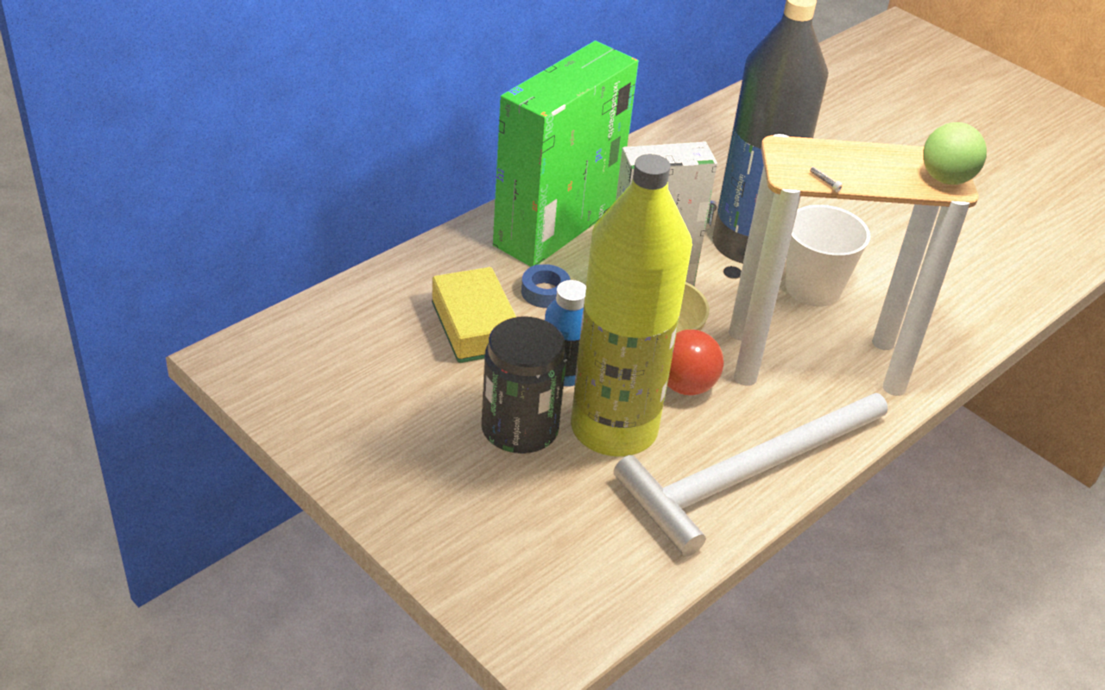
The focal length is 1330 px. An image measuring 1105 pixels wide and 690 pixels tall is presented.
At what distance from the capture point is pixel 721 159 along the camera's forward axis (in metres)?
1.685

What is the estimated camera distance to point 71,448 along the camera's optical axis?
2061 millimetres

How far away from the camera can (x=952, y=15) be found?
1.965m

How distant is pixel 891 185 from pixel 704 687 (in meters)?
0.857

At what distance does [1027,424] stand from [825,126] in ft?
2.396

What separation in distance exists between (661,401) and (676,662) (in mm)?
695

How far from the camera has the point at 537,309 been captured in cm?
144.5

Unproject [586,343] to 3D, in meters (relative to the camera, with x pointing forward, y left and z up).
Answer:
(1.224, -0.031, 0.001)

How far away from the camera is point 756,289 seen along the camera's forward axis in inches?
51.13

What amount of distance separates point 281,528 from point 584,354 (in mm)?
895

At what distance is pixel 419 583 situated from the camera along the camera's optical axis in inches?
45.70

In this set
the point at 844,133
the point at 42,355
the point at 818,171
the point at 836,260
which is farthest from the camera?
the point at 42,355

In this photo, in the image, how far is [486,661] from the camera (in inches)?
43.56

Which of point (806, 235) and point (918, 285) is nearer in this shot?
point (918, 285)

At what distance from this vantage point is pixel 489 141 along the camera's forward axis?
6.035 feet

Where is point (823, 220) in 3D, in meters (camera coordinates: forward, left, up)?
(1.489, -0.302, 0.139)

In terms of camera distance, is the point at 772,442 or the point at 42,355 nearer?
the point at 772,442
